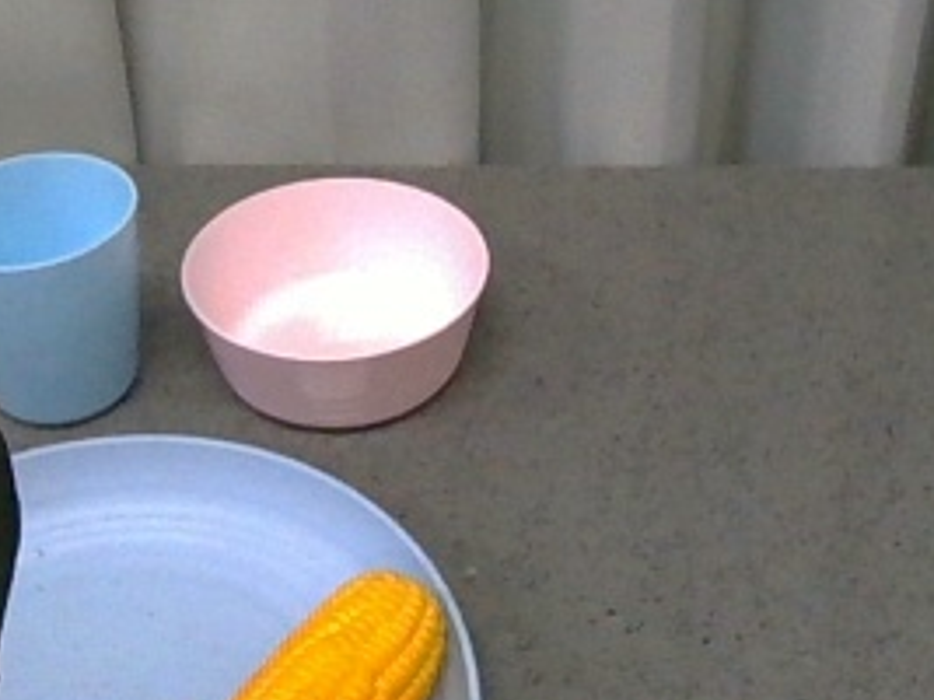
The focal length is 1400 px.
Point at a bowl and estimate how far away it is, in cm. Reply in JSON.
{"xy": [327, 285], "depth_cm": 60.8}
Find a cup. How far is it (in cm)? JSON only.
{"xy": [54, 337], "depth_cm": 51.4}
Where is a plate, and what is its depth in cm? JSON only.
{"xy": [180, 554], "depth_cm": 47.1}
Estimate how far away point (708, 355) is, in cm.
57.0
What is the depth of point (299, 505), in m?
0.47
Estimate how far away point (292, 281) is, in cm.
60.5
